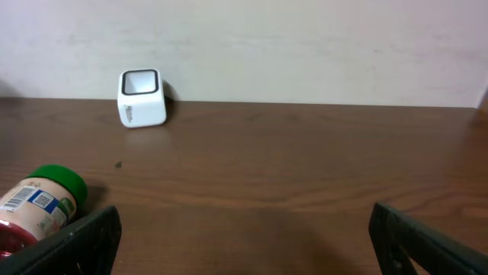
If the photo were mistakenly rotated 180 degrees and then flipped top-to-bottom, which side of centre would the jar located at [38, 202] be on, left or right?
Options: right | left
right
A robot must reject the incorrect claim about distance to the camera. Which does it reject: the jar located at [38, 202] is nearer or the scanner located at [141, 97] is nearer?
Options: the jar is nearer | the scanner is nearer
the scanner is nearer
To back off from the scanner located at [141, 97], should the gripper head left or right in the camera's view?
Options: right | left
right
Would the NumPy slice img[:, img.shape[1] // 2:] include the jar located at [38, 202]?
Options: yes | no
no
